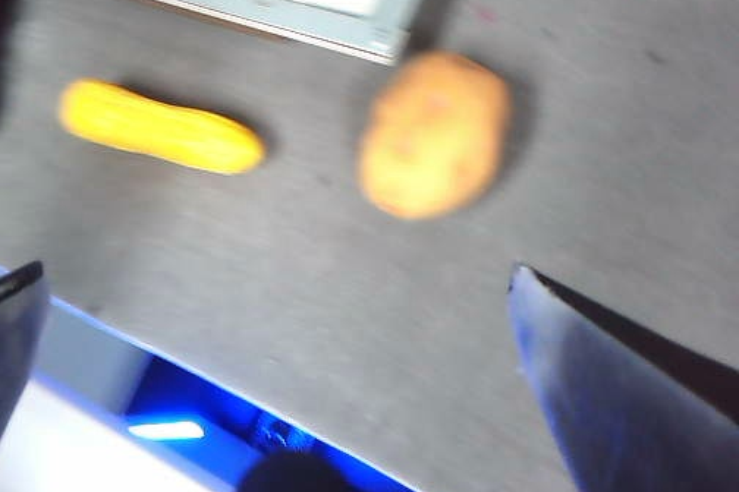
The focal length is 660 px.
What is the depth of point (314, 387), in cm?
35.6
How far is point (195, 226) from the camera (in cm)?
40.1
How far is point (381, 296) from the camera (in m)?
0.357
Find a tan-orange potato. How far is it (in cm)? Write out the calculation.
Position in the image: (437, 128)
Endpoints: (410, 218), (460, 56)
Apparent size = √((460 − 410)² + (218 − 56)²) = 170 px
Real size ≈ 8.5 cm
Depth = focal length × real size ÷ apparent size = 660 × 8.5 ÷ 170 = 33.0 cm
